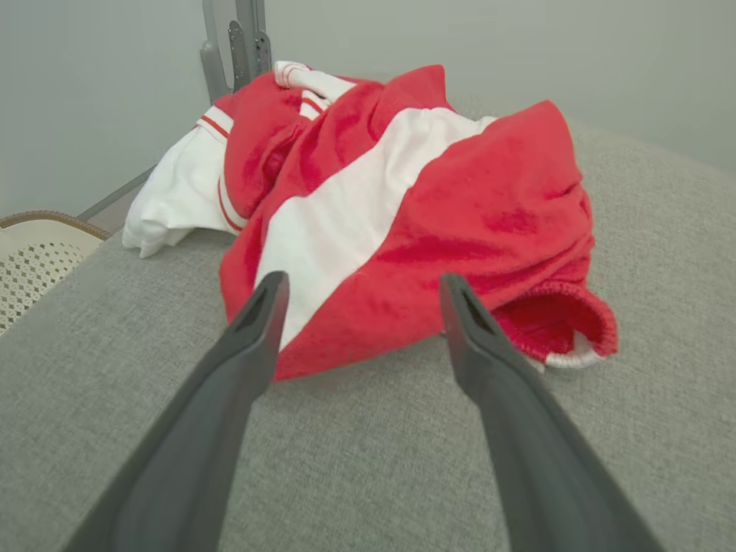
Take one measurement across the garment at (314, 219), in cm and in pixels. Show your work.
Actual size ≈ 24.3 cm
Endpoints: (124, 226), (591, 210)
Size in the image = √((591 - 124)² + (226 - 210)²) = 467 px
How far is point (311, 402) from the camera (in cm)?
16.3
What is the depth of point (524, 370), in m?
0.073
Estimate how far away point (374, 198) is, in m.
0.173
